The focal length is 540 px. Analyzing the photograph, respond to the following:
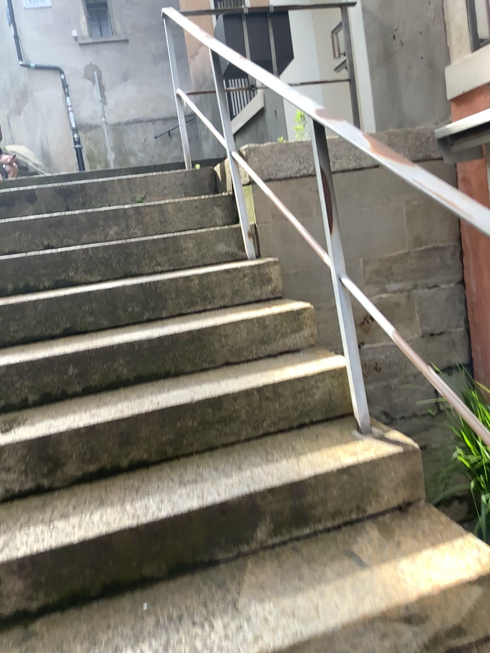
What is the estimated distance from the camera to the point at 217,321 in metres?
2.00

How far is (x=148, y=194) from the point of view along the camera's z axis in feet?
10.0

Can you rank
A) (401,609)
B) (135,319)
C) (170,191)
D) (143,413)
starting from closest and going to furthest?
(401,609) → (143,413) → (135,319) → (170,191)

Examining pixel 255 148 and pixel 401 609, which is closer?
pixel 401 609

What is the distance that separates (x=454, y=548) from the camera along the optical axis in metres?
1.29

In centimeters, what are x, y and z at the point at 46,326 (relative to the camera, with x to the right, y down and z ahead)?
(-75, 3, 205)

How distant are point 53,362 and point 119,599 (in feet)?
2.69

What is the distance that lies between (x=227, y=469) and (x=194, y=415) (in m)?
0.21

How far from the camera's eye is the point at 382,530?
1407 millimetres

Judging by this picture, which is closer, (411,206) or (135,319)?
(135,319)

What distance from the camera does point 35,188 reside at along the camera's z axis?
2.99 meters

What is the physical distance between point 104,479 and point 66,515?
6.5 inches

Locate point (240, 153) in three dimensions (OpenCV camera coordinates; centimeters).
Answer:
(-2, -78, 255)

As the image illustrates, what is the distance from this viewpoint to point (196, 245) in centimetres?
257

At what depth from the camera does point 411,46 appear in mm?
2906

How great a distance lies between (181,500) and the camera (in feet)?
4.50

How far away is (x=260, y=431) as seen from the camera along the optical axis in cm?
169

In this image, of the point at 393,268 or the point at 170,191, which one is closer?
the point at 393,268

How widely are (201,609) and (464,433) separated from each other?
1.09 meters

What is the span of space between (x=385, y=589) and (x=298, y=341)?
3.30 ft

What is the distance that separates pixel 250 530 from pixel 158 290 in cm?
111

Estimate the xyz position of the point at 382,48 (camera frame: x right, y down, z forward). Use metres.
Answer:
(0.81, -1.59, 3.17)

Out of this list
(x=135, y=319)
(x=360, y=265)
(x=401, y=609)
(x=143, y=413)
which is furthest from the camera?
(x=360, y=265)
